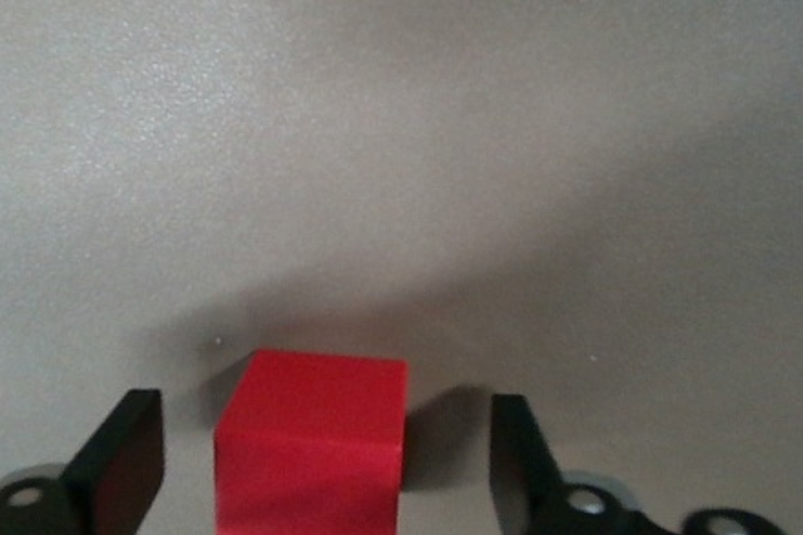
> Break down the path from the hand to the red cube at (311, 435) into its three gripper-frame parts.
left 0.1 centimetres; up 1.5 centimetres; back 2.5 centimetres
